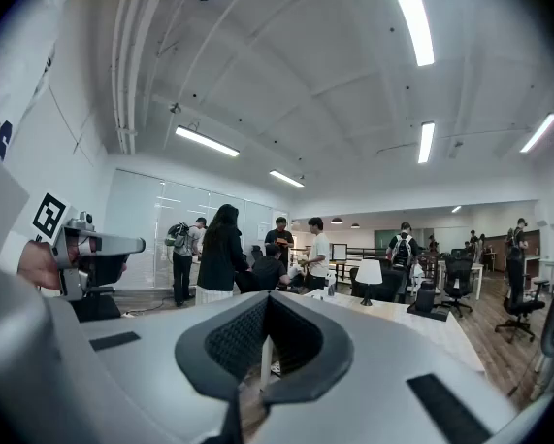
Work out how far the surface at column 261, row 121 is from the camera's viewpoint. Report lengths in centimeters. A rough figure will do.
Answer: 287 cm
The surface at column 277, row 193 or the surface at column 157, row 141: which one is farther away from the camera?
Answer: the surface at column 277, row 193
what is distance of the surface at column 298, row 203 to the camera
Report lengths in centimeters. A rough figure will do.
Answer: 564 cm
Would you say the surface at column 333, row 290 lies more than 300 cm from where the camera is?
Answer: no
